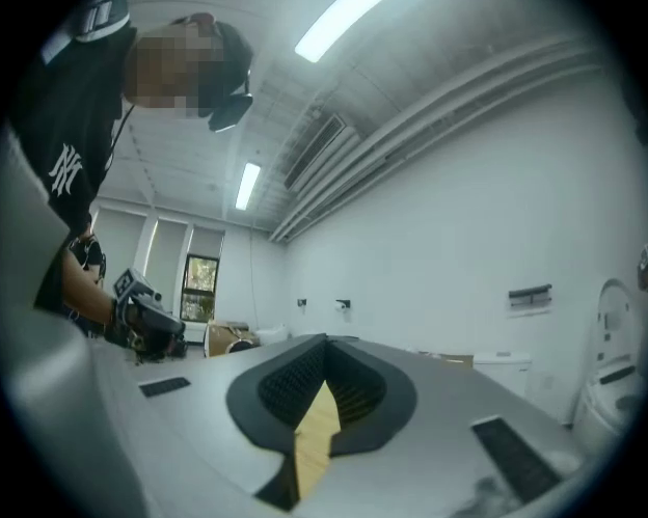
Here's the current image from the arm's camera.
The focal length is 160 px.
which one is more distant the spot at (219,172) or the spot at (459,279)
The spot at (219,172)
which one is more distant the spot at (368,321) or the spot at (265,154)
The spot at (265,154)
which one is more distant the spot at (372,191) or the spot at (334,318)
The spot at (334,318)
